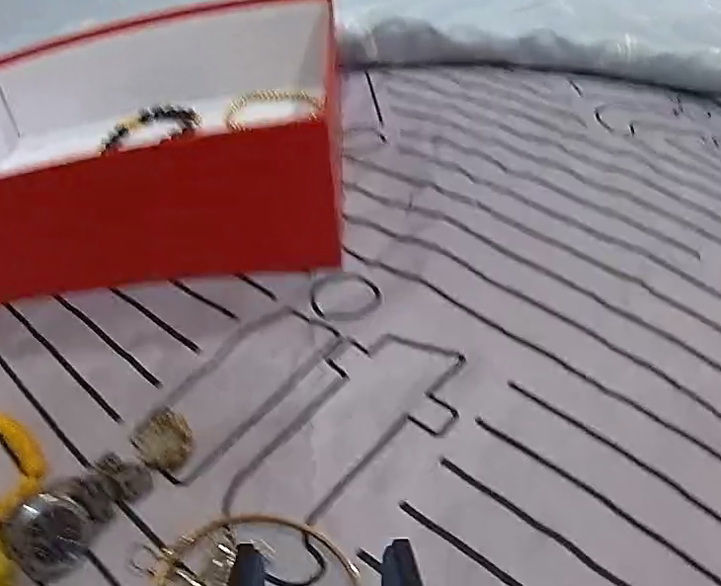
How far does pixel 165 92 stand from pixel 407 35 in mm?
156

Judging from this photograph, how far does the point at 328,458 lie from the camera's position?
181mm

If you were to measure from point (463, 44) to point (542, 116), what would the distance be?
0.079 meters

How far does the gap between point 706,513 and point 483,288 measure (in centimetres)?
11.5

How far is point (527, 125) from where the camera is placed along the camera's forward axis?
1.055 ft

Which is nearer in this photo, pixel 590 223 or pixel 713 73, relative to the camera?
pixel 590 223

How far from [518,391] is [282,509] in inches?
3.32

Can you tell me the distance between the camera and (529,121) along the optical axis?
1.072ft

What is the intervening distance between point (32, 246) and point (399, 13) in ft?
0.884

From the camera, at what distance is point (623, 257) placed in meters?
0.240

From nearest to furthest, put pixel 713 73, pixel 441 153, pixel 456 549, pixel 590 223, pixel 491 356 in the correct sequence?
1. pixel 456 549
2. pixel 491 356
3. pixel 590 223
4. pixel 441 153
5. pixel 713 73

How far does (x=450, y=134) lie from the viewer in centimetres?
31.5

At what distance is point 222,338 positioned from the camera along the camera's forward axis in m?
0.218

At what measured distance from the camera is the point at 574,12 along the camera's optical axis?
39.6 centimetres

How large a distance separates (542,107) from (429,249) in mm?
153

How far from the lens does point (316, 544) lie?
0.528ft

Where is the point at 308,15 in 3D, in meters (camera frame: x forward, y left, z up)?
(0.340, 0.028, 0.168)

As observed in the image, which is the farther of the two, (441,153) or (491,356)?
(441,153)

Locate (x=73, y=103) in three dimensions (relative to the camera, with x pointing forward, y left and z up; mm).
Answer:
(364, 185, 134)

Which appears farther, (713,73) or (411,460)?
(713,73)

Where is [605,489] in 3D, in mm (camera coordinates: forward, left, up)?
(166, -74, -56)

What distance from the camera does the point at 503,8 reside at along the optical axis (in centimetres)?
39.4

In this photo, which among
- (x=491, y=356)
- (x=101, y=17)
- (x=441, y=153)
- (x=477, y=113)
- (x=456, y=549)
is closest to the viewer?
(x=456, y=549)
